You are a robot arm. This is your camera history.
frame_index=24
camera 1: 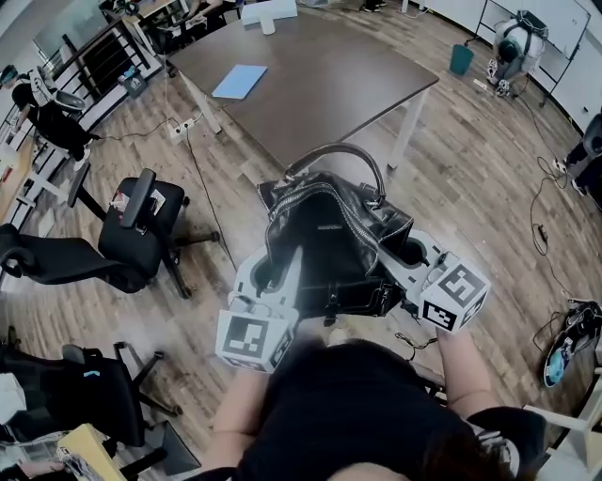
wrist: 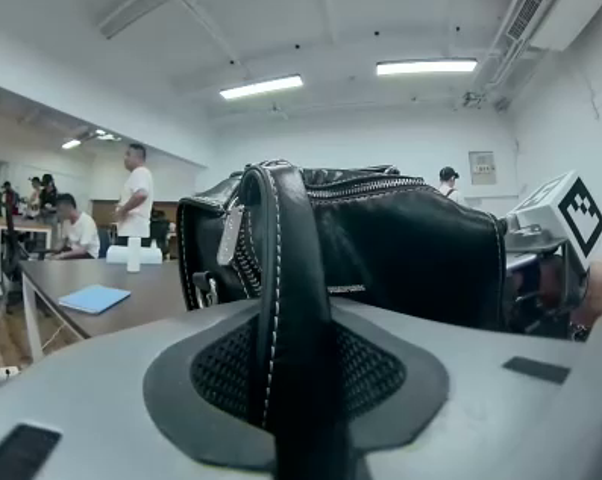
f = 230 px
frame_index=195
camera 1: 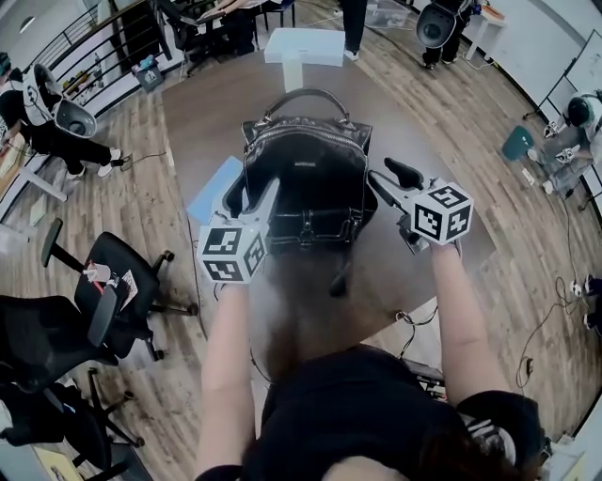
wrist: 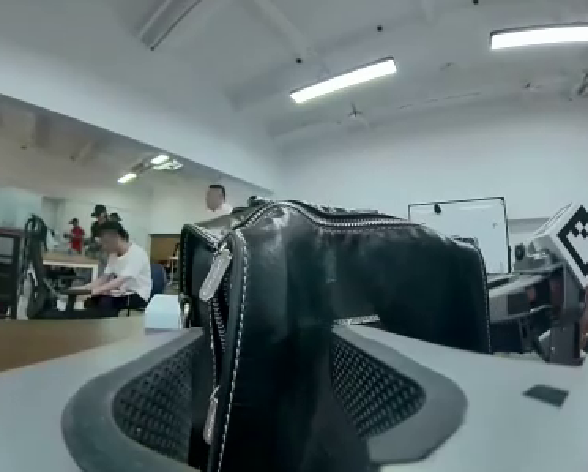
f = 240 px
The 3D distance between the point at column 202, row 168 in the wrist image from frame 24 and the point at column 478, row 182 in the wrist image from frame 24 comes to 5.34 meters.
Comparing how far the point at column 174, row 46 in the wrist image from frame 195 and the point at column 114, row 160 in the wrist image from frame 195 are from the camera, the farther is the point at column 114, row 160 in the wrist image from frame 195.
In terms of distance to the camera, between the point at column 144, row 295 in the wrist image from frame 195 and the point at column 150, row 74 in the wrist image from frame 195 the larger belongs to the point at column 150, row 74 in the wrist image from frame 195.
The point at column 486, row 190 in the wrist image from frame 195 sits 2.65 meters from the camera.
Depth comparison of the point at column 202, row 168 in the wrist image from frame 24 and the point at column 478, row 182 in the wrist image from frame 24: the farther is the point at column 202, row 168 in the wrist image from frame 24.
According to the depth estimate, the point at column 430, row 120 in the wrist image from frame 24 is 3.34 meters from the camera.
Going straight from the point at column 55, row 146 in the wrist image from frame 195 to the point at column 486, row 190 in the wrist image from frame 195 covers 8.39 meters.
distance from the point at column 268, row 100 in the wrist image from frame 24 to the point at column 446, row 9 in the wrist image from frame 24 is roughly 3.15 meters
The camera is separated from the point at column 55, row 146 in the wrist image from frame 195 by 3.83 meters.
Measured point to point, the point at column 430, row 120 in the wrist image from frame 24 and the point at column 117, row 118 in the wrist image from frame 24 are 5.04 meters apart.
